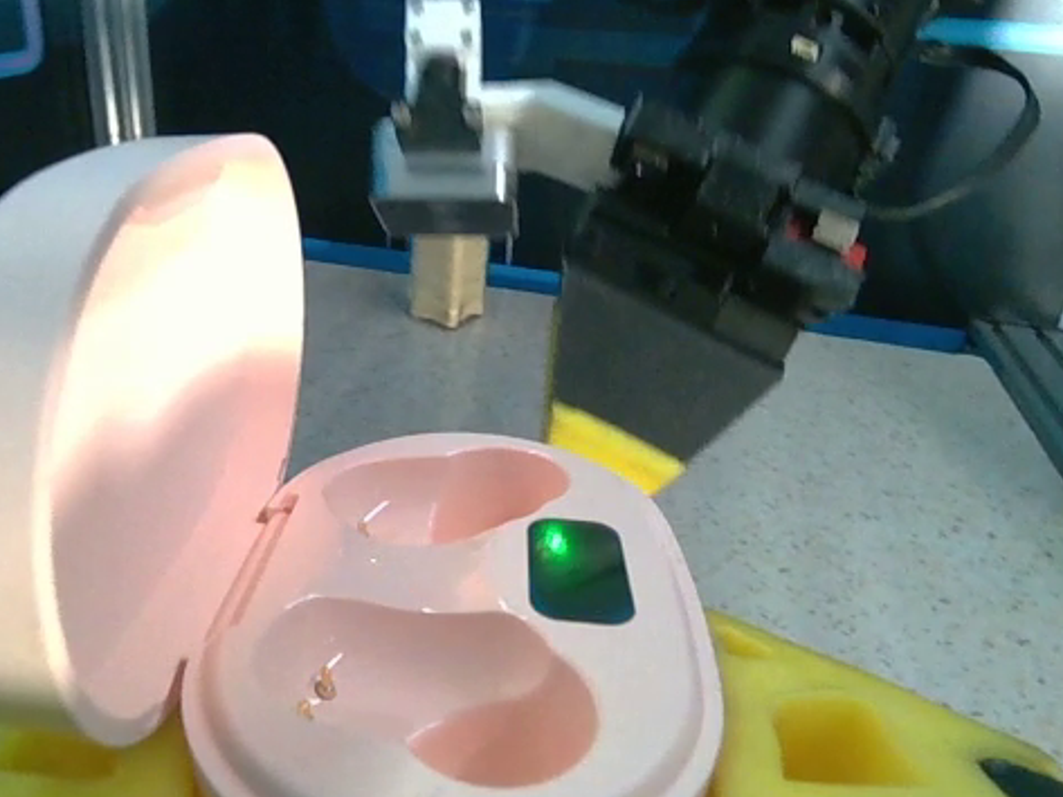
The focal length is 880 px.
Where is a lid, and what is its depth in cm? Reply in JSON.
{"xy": [97, 454], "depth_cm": 6.4}
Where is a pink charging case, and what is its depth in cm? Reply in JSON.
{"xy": [468, 701], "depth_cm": 6.5}
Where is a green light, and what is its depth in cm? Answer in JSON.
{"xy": [580, 569], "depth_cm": 7.3}
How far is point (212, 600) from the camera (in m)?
0.073
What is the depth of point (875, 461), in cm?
47.2
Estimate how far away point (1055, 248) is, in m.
0.628
